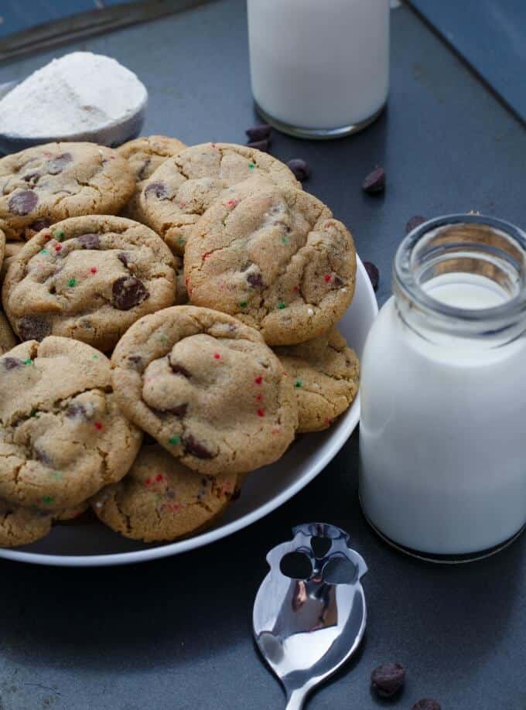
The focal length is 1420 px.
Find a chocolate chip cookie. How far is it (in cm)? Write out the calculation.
Position in the image: (204, 389)
Edges: (125, 333), (285, 447)
Apparent size = √((285 - 125)² + (447 - 333)²) = 196 px
Actual size ≈ 6.8 cm
Depth = focal length · actual size / apparent size = 1420 · 6.8 / 196 = 49.3 cm
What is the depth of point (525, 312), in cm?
44.3
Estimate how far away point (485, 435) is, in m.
0.465
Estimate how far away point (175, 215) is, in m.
0.554
